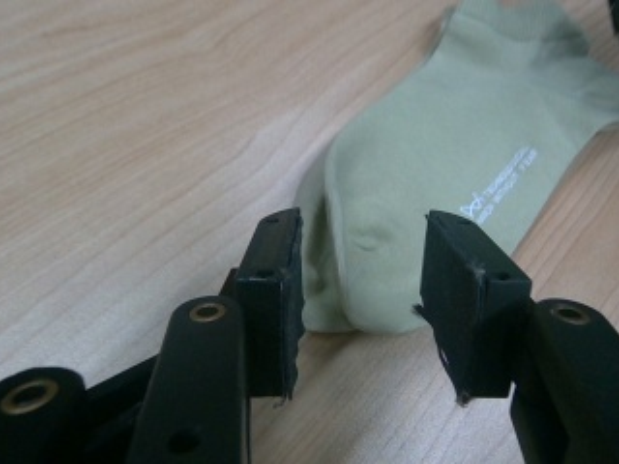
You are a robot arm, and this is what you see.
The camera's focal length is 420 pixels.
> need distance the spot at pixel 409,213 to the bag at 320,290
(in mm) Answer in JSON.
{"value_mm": null}
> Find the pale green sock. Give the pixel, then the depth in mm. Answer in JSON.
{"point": [455, 145], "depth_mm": 168}
